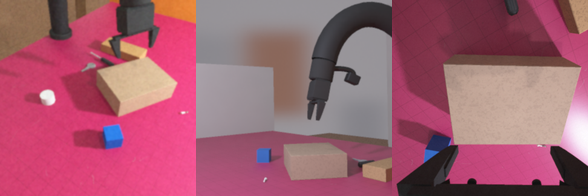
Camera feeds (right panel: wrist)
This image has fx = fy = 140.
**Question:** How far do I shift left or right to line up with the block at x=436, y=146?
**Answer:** Maybe 12 cm left.

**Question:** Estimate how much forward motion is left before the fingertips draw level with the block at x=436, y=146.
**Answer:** About 11 cm along the axis.

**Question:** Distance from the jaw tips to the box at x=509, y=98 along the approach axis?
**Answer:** 7 cm in the pointing direction.

